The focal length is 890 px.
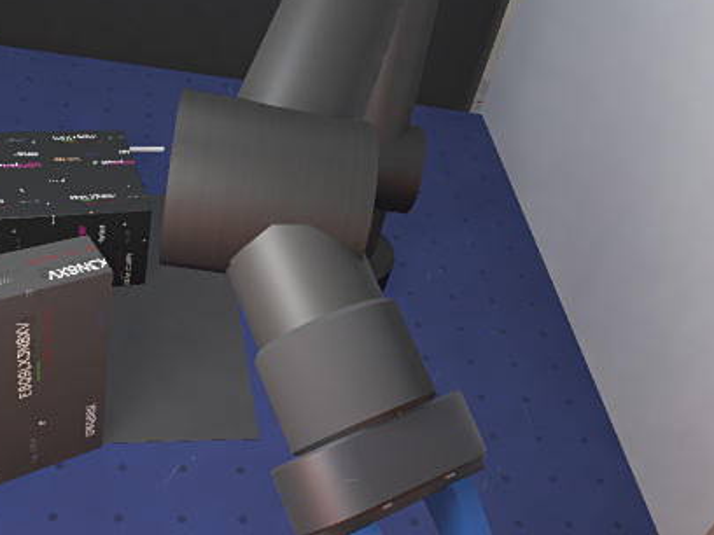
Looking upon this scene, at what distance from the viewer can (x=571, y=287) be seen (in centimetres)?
92.5

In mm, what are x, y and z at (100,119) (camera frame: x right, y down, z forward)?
(-286, -165, 1002)

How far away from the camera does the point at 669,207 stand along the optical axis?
2.521ft

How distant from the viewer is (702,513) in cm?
68.2

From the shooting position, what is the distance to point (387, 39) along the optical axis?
1.572 ft

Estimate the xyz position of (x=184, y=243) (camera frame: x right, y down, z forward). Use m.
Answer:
(-0.075, -0.010, 0.387)

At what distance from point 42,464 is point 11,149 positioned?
292 millimetres

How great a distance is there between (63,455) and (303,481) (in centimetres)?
35.5

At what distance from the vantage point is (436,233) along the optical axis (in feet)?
3.236

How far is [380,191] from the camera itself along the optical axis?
2.584ft

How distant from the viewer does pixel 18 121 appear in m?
0.964

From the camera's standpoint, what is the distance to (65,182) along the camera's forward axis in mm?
765
